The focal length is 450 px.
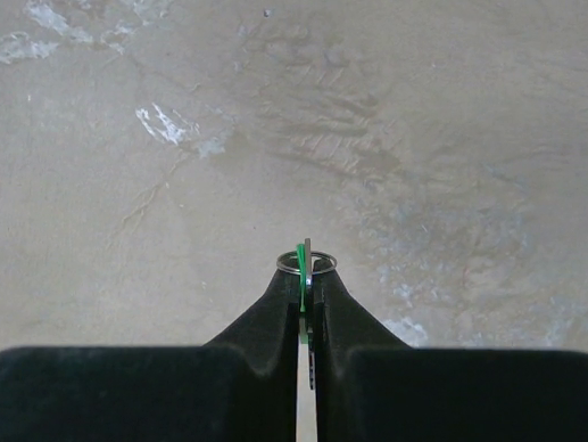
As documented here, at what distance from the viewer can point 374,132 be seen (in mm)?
214

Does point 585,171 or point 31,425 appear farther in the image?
point 585,171

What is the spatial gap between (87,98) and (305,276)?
0.16 metres

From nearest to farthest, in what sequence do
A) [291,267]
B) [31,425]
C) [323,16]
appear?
[31,425] → [291,267] → [323,16]

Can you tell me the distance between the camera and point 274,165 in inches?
8.63

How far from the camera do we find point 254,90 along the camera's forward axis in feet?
0.70

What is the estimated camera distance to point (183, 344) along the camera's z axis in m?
0.24

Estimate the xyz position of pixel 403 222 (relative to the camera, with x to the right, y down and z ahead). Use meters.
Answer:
(0.054, 0.001, 0.221)

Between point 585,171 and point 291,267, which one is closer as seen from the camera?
point 291,267

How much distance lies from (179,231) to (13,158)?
0.09 meters

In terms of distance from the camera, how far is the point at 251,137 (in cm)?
21.7

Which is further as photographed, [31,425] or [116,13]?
[116,13]

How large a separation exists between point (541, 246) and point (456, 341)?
0.213 feet

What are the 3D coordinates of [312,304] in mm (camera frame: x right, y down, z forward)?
(4, 19, 104)

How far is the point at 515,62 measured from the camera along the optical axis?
8.11 inches

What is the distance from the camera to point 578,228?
218 millimetres

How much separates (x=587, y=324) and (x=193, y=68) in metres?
0.24

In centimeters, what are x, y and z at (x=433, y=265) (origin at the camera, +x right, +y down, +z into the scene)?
(7.1, 2.3, 22.4)

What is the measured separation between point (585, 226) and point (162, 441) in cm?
24.3

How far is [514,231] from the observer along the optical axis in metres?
0.22

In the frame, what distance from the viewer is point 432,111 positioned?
211 mm

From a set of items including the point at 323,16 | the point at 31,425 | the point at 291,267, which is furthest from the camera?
the point at 323,16

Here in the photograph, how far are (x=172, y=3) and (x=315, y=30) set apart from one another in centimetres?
6.8
